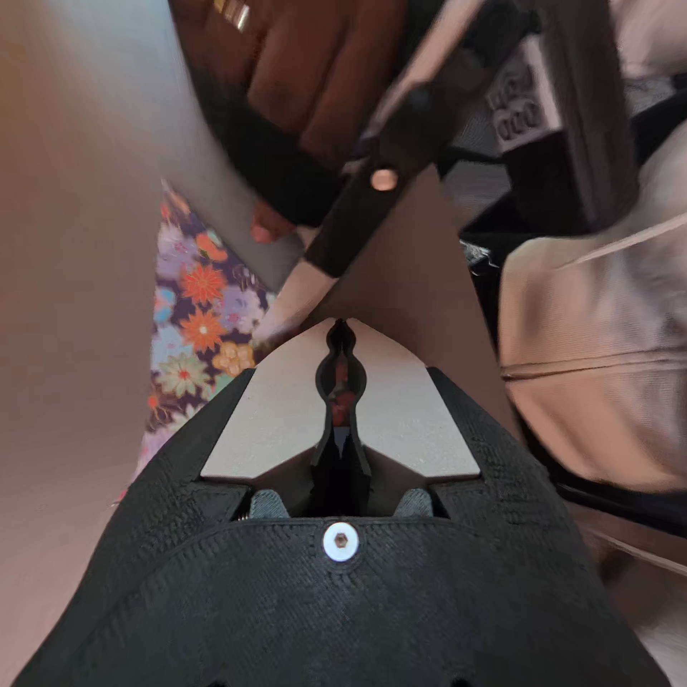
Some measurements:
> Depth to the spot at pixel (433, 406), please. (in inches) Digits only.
3.2
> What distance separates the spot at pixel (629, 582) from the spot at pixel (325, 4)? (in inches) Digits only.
23.4
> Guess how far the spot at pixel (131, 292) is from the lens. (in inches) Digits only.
5.2
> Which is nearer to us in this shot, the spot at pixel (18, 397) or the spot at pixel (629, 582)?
spot at pixel (18, 397)
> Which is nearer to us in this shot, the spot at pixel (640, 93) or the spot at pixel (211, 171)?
spot at pixel (211, 171)
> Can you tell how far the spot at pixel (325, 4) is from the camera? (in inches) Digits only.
3.0
